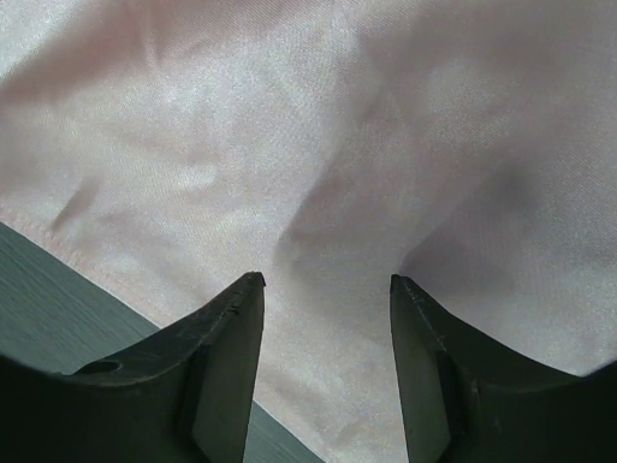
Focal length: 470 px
I need to know: is the point at [570, 184] nearer the camera than the point at [272, 217] is? Yes
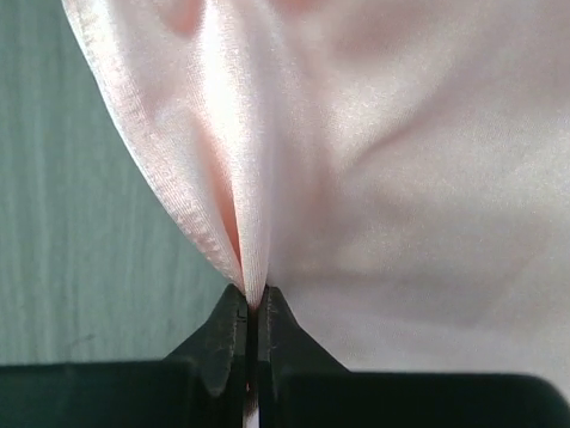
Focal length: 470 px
I need to know: is the point at [313, 390] nearer the camera than the point at [436, 197] is? Yes
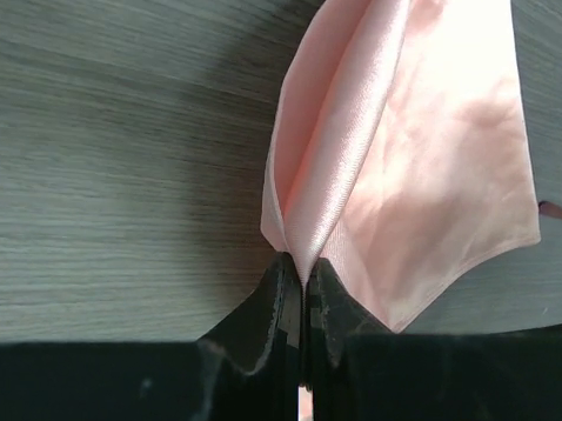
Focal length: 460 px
I need to know: is the point at [406, 156] nearer the camera than the point at [59, 285] is? No
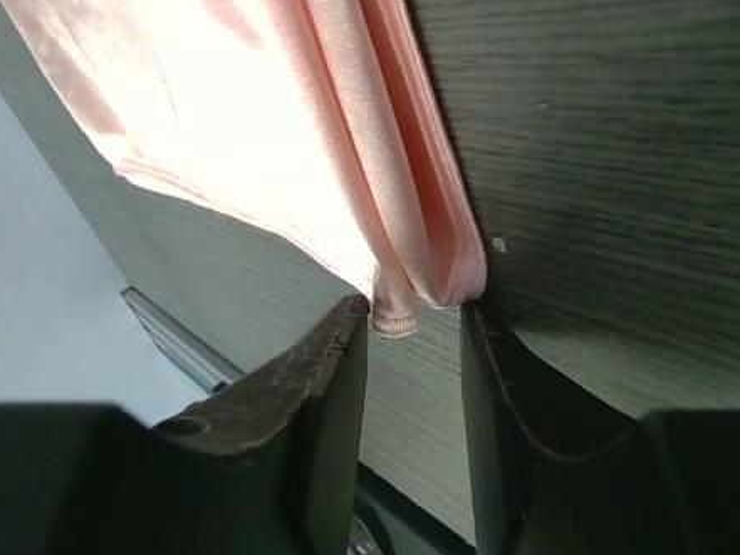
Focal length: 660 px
I need to know: is the point at [52, 101] nearer the camera than the point at [443, 321] is? No
